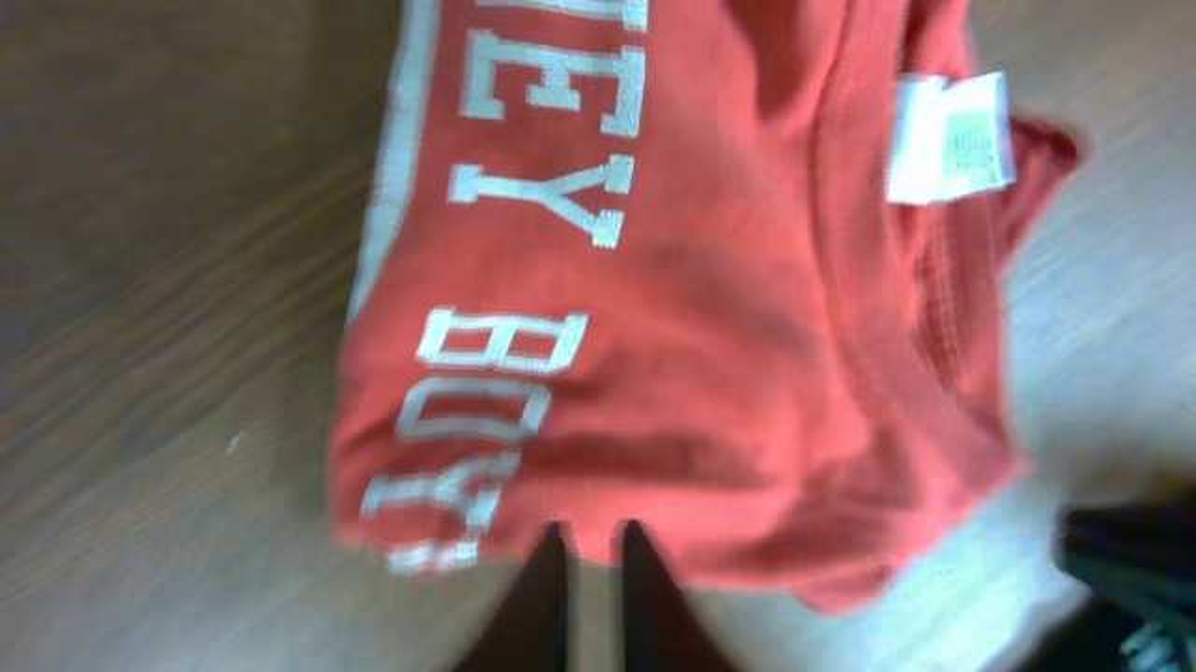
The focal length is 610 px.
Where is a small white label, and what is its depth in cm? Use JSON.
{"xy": [953, 157], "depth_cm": 18.3}
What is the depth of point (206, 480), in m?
0.17
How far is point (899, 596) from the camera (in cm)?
26.7
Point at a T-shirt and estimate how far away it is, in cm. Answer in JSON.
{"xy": [675, 336], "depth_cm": 16.8}
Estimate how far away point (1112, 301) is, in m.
0.28
